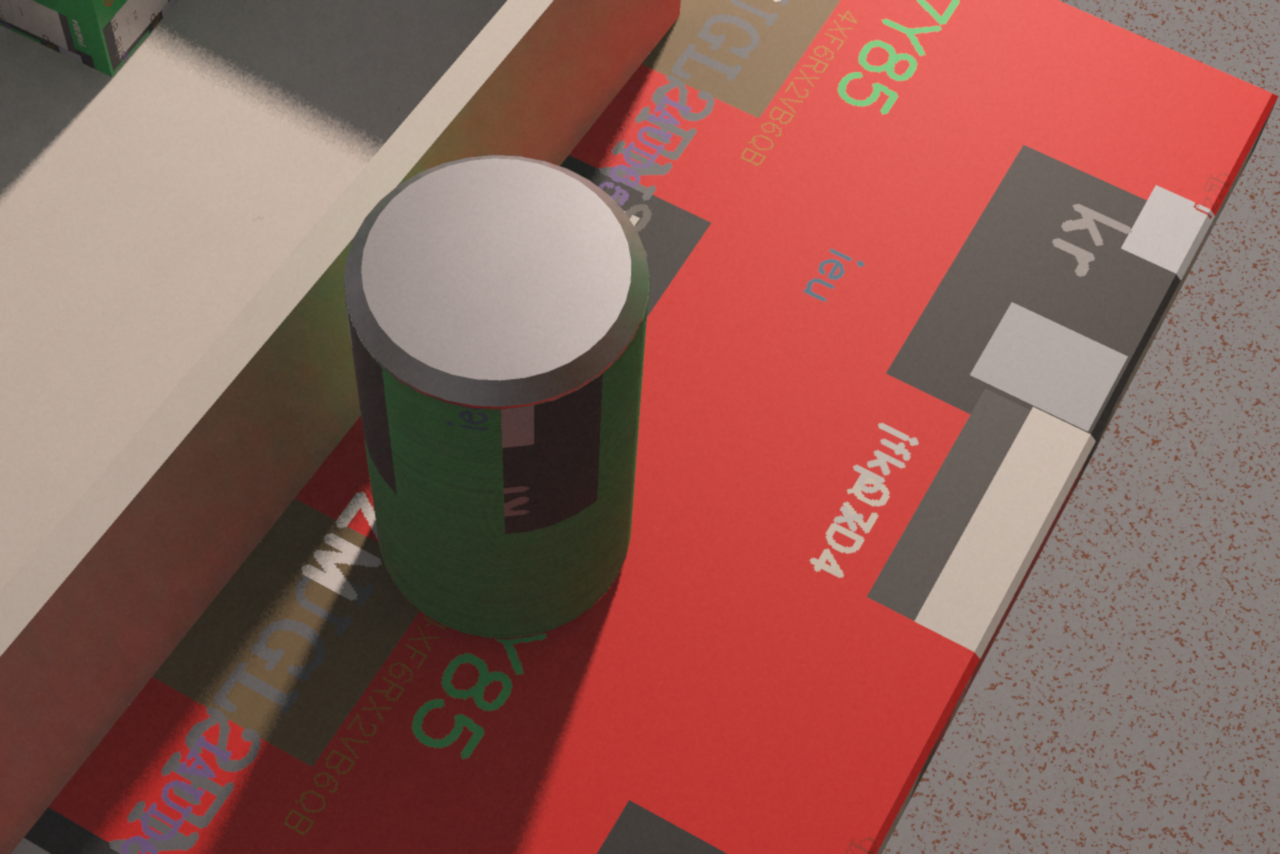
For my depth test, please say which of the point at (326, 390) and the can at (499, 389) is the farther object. The point at (326, 390) is the farther one.
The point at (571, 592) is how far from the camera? It's about 54.4 cm away.
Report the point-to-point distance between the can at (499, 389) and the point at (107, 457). It's about 16.6 cm.
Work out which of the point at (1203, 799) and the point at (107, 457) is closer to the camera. The point at (107, 457).
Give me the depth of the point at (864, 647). 56.3 cm from the camera.
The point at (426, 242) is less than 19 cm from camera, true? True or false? false
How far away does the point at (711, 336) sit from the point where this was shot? It's 61.0 cm away.
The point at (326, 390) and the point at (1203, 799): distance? It comes to 86.5 cm.
